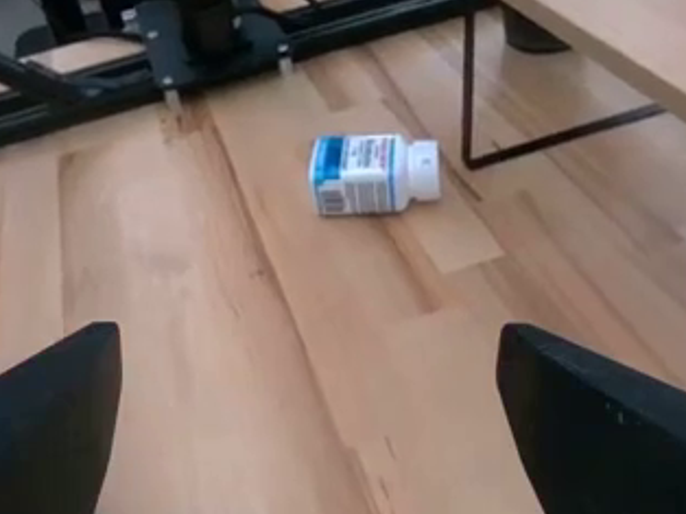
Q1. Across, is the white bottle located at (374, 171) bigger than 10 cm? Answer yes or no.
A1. No.

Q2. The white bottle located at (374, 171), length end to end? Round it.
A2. About 8 cm.

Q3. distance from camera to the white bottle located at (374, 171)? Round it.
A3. About 46 cm.

